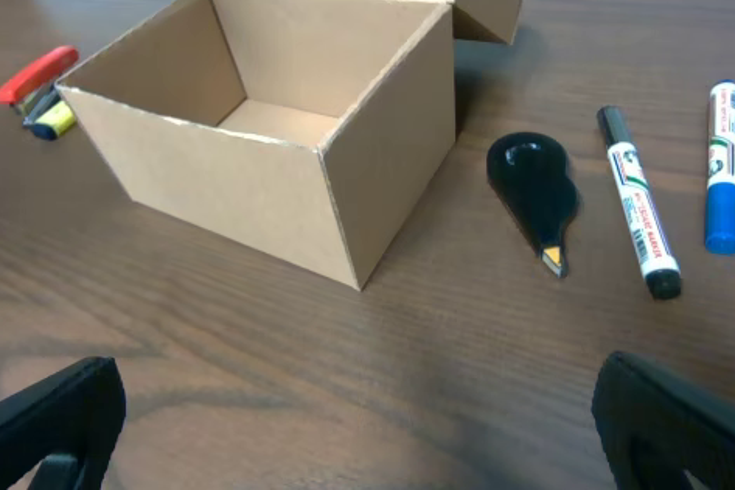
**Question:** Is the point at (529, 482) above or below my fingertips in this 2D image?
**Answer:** below

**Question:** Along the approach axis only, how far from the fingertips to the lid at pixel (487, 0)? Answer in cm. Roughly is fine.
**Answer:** 25 centimetres

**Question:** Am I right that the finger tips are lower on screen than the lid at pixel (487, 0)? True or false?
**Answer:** true

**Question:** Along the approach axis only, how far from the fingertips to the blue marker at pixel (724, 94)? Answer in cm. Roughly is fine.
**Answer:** 24 centimetres

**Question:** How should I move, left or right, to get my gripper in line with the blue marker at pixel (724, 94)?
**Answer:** right

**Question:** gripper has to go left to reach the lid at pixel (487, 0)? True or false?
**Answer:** false

